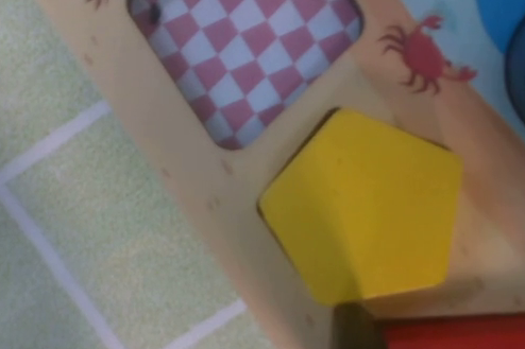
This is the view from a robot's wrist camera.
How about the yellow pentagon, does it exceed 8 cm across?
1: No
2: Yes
1
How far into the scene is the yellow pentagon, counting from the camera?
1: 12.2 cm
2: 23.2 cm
1
